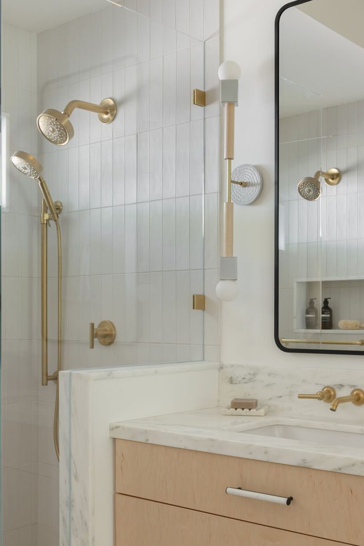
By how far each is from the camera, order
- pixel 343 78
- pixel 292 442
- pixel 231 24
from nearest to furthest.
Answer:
1. pixel 292 442
2. pixel 343 78
3. pixel 231 24

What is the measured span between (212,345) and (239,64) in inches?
40.4

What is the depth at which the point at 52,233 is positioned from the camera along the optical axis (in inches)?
74.2

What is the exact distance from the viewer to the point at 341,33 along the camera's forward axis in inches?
85.0

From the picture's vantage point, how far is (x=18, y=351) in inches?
71.3

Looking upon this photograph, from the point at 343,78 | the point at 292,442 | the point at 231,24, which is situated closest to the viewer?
the point at 292,442

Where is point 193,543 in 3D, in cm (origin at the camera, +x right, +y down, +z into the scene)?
(3, 71, 170)

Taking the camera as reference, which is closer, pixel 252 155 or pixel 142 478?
pixel 142 478

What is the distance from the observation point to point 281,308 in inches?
88.4

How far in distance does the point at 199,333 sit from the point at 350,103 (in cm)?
93

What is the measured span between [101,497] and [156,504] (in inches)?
6.8

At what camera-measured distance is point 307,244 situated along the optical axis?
86.4 inches

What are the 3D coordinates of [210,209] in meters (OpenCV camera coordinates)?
(0.10, -0.23, 2.45)

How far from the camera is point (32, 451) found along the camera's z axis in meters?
1.83

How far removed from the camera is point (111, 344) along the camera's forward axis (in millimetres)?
2020

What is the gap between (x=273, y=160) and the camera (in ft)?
7.68

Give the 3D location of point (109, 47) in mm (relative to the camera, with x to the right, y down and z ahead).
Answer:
(-220, -685, 2096)

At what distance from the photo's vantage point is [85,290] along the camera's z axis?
1.97 m

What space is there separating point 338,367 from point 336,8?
115 cm

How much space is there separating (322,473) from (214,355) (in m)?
0.98

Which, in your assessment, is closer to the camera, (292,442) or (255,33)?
(292,442)

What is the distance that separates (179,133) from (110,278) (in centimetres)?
62

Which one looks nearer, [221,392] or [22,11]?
[22,11]
